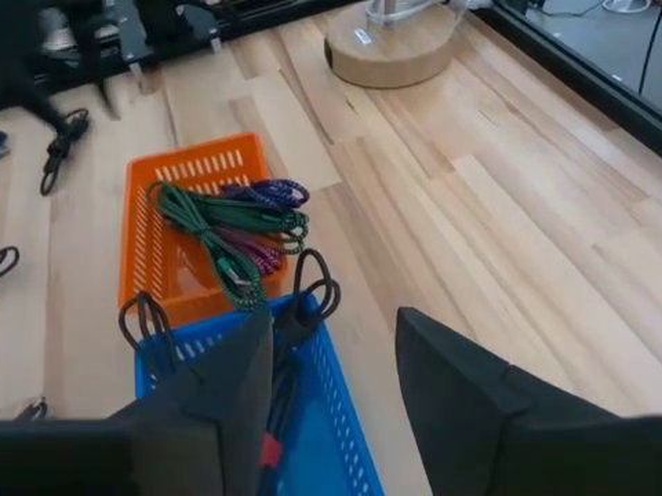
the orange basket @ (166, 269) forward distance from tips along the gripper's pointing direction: 23.8 cm
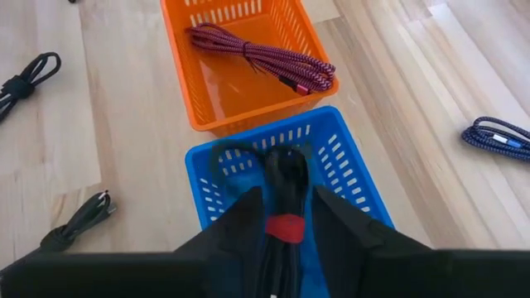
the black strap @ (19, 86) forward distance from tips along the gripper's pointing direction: 16.1 cm
